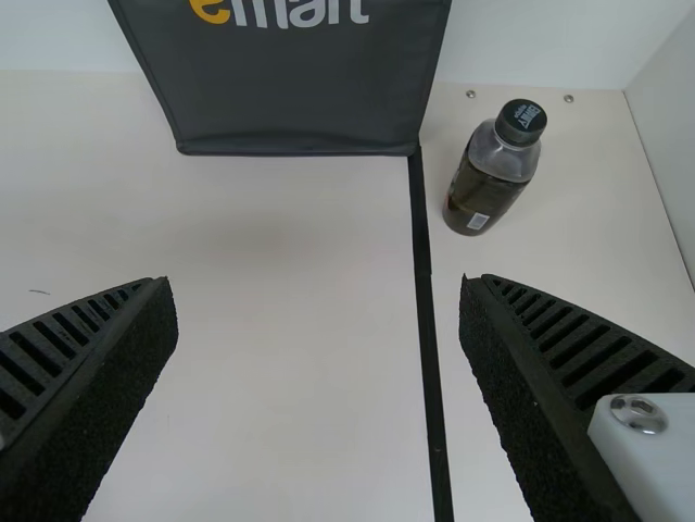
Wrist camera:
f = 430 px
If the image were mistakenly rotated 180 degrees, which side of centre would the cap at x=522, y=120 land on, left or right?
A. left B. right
A
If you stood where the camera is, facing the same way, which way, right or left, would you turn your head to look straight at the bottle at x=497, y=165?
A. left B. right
B
